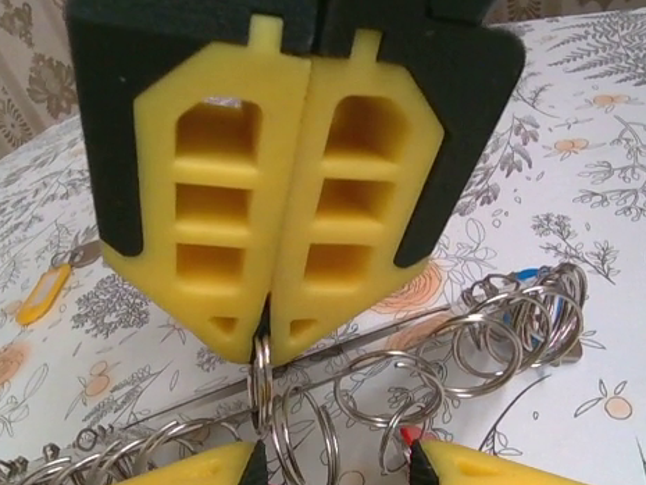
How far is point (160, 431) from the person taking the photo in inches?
7.86

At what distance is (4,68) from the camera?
577mm

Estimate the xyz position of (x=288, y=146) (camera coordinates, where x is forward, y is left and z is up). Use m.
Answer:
(0.068, 0.004, 0.012)

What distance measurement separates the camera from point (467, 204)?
279 mm

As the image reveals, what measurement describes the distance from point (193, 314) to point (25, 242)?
33.8 cm

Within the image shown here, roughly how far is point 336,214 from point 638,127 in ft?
0.933

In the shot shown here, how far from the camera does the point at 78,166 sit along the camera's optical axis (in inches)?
18.34

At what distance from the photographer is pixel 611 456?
0.158 metres

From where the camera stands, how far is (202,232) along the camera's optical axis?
7.7 centimetres

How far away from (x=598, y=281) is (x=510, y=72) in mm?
178

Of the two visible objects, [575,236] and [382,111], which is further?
[575,236]

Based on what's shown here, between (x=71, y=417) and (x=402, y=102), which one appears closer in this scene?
(x=402, y=102)

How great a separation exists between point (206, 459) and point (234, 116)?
5.1cm

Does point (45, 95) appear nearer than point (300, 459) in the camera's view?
No

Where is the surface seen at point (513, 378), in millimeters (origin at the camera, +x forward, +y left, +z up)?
(188, -67, -48)

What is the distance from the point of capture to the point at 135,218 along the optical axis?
0.073m

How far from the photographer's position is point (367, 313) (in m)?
0.234

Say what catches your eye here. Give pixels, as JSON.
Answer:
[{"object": "small split ring", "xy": [299, 427]}]
